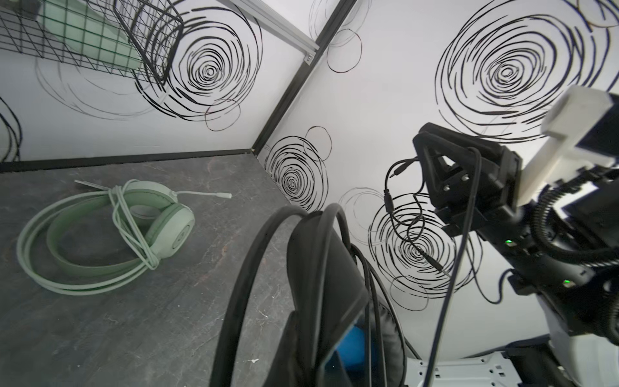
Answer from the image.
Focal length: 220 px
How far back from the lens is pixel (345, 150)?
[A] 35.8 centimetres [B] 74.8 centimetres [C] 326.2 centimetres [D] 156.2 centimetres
B
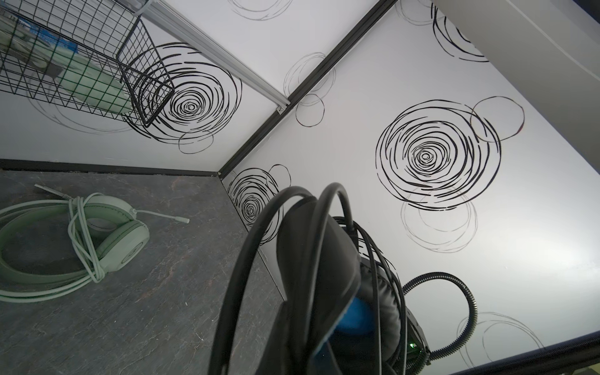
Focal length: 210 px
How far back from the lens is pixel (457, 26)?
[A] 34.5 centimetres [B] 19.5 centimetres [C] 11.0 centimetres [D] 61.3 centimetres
D
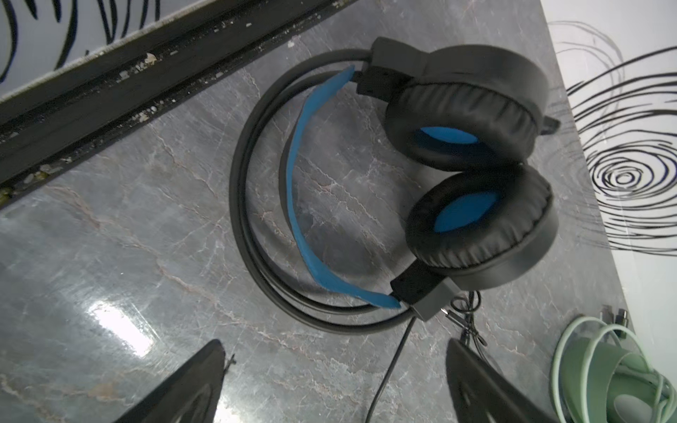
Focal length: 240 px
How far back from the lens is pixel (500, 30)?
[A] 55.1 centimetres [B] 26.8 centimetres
B
